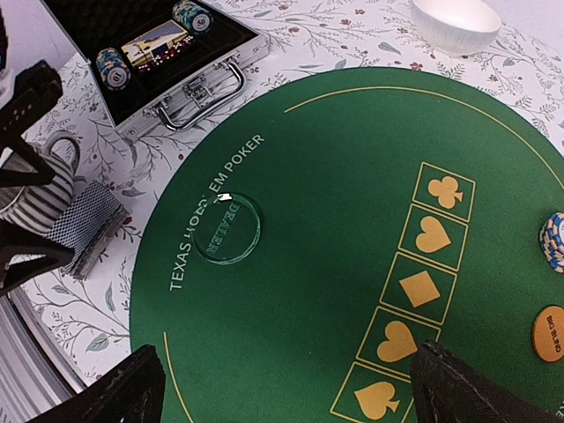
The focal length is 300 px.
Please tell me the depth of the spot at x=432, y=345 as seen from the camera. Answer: around 85 millimetres
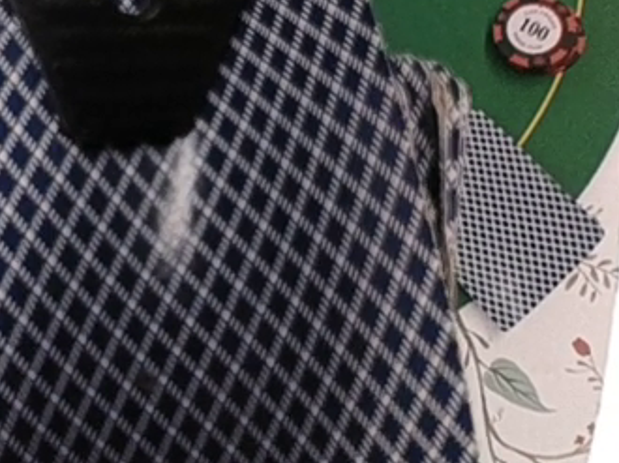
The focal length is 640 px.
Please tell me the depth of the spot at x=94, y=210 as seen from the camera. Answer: around 64 millimetres
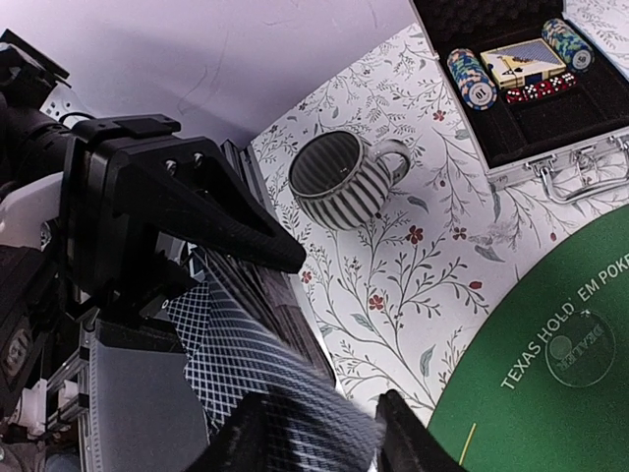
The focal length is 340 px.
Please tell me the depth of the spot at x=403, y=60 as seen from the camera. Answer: around 460 millimetres
